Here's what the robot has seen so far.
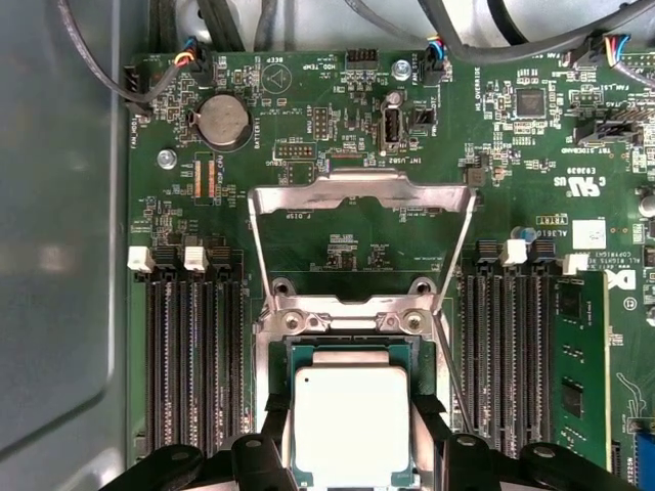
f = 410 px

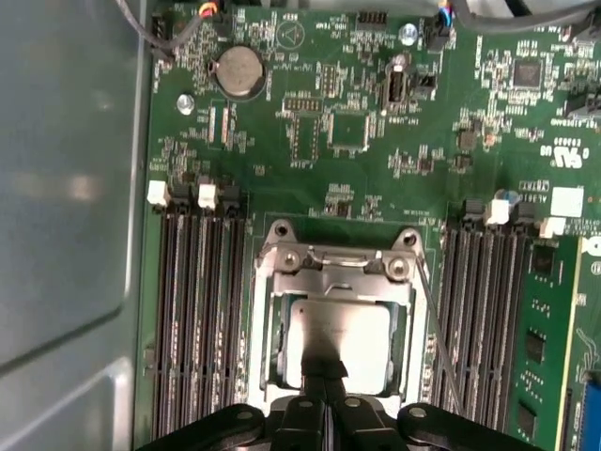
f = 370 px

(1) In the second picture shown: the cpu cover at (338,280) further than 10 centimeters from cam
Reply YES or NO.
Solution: YES
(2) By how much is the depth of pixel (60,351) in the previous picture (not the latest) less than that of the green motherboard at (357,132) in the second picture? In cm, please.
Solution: 3.4 centimeters
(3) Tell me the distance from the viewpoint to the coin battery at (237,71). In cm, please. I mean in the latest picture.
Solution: 15.7 centimeters
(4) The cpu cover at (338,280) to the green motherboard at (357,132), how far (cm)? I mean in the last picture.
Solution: 6.5 centimeters
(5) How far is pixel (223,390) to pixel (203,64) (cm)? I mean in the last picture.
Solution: 14.6 centimeters
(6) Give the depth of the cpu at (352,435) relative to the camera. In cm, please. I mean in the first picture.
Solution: 14.6 centimeters
